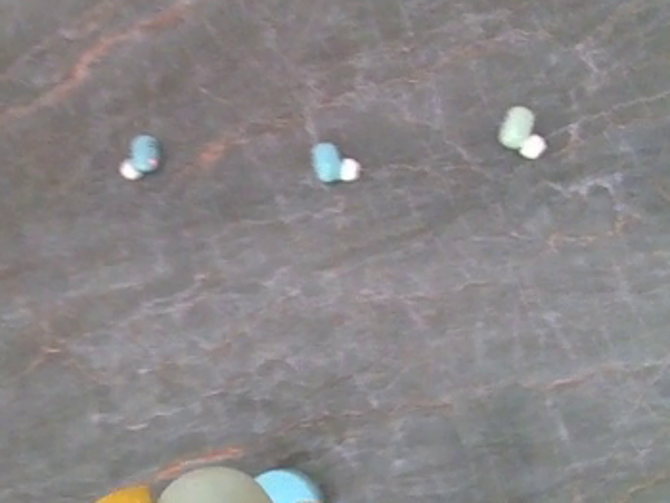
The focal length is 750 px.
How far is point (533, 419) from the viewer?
37.0cm

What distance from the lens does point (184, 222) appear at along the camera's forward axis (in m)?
0.428

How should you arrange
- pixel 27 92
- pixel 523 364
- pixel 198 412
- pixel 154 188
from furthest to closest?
1. pixel 27 92
2. pixel 154 188
3. pixel 198 412
4. pixel 523 364

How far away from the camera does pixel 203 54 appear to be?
0.449 meters

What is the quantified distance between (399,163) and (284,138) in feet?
0.220

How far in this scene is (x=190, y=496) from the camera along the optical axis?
0.287 feet

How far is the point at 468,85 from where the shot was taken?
1.352ft

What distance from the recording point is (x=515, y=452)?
368mm

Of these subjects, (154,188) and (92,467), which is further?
(154,188)

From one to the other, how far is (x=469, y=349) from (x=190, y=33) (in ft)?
0.822

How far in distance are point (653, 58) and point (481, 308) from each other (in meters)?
0.152

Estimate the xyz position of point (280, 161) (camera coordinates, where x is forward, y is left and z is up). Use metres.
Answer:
(0.424, 0.032, 0.051)

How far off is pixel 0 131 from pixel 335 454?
29.8 centimetres

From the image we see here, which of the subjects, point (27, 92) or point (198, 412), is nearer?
point (198, 412)

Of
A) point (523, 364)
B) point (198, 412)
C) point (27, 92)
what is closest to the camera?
point (523, 364)

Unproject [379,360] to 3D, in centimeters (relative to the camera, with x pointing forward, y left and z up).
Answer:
(39.0, -2.2, -5.6)

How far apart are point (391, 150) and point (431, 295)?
3.24 inches

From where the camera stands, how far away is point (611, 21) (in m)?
0.405

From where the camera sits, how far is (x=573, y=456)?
363 mm

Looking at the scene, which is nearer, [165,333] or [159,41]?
[165,333]

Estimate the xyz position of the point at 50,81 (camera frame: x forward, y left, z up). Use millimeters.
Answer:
(469, 185, 111)

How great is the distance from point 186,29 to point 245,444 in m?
0.252

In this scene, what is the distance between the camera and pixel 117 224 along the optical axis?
0.437m
